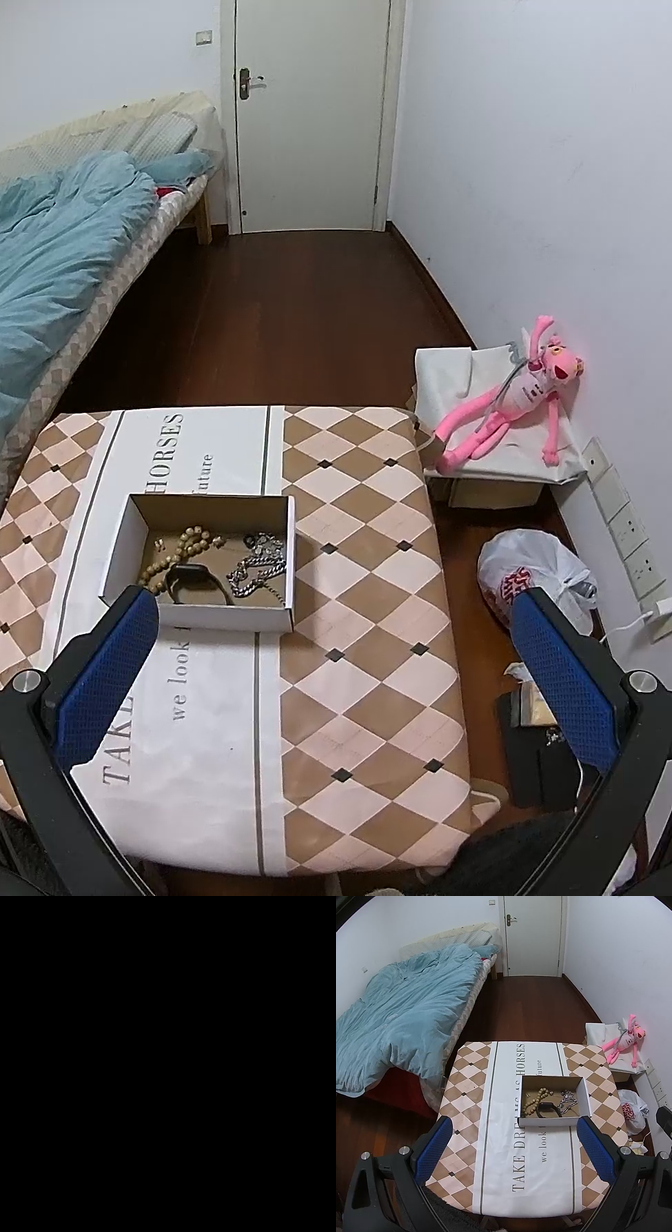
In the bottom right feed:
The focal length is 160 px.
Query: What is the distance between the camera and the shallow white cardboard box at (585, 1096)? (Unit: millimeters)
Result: around 372 millimeters
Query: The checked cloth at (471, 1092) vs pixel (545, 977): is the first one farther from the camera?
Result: nope
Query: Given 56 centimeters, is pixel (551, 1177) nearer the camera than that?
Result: yep
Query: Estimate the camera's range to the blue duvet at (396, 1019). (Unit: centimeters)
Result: around 49.6 centimeters
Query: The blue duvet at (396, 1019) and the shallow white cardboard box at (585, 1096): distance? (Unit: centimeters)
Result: around 69.8 centimeters
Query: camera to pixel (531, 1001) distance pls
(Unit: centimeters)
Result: around 168.2 centimeters
